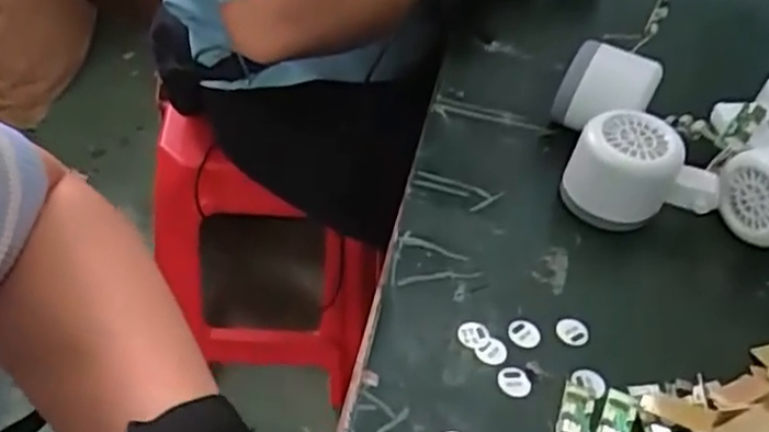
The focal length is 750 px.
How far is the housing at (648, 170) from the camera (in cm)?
46.3
